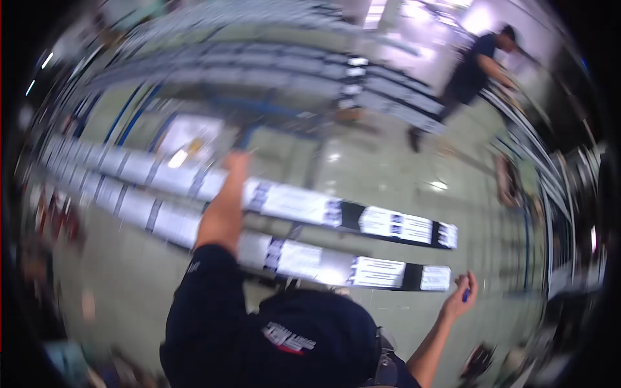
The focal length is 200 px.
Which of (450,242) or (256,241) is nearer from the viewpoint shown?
(256,241)

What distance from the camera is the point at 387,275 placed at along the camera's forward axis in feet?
2.001

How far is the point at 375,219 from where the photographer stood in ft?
2.218

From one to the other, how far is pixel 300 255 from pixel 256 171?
0.981 meters

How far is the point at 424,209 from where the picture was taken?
5.569 ft

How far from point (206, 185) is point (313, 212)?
403mm

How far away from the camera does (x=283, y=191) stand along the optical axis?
67.7 centimetres

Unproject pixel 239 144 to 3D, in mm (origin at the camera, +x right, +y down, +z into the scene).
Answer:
(-317, -243, 837)

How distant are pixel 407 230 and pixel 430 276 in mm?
215

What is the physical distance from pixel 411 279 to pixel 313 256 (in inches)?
15.24

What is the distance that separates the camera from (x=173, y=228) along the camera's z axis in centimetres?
59.3

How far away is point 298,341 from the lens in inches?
7.97

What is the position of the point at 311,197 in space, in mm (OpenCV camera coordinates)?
(7, -3, 691)

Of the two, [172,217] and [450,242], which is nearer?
[172,217]

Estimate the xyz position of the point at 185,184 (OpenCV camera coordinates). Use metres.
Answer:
(-0.456, -0.049, 0.628)

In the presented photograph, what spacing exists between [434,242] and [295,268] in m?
0.554

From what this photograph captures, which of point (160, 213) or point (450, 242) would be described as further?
point (450, 242)

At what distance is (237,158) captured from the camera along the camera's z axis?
0.580 m

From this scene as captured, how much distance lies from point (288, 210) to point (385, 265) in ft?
1.263

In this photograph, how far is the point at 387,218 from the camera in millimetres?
691

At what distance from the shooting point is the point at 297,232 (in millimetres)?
691
